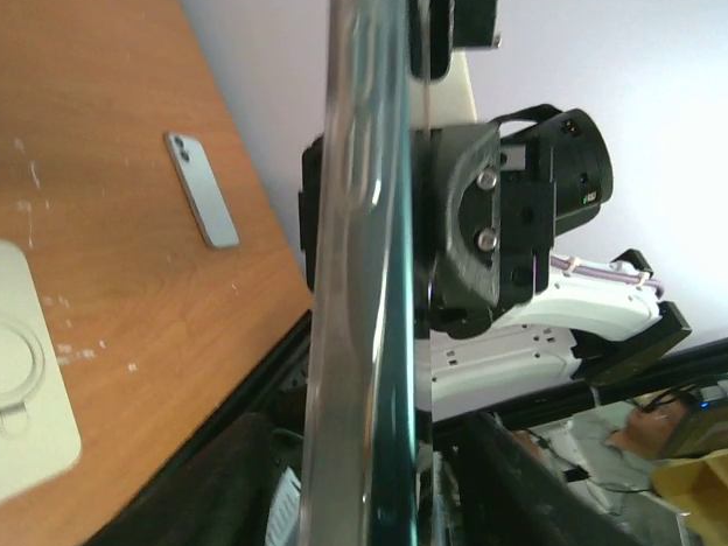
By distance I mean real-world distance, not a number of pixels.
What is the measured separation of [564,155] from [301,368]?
47.8cm

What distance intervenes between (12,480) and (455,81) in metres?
0.30

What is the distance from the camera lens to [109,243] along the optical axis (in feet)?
1.28

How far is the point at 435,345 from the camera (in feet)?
1.58

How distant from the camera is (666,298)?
721mm

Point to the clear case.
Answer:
(350, 225)

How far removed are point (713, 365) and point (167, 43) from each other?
0.95 meters

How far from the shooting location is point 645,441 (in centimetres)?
76.7

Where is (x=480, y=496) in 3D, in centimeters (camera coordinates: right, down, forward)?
(1.9, 3.7, 7.6)

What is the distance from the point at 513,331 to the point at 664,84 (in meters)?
0.47

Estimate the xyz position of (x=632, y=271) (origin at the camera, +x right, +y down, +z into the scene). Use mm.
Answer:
(246, -2, 417)

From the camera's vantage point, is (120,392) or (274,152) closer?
(120,392)

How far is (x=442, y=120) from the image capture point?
18.9cm

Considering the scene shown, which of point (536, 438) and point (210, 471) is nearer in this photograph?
point (210, 471)

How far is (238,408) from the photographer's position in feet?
1.56

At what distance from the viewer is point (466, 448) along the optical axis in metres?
0.08

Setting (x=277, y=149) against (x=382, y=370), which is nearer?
(x=382, y=370)

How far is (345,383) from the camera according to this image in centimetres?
6.8
